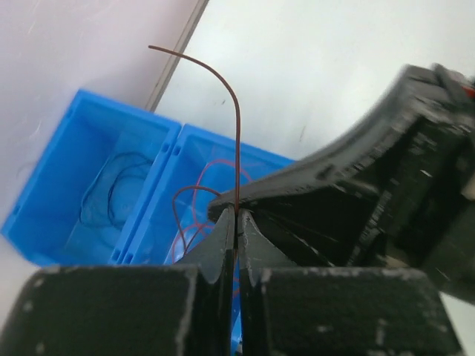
Query: What's your best estimate of how long the blue bin located at column 76, row 214 is?
Result: Lengthwise, the blue bin located at column 76, row 214 comes in at around 9.2 inches.
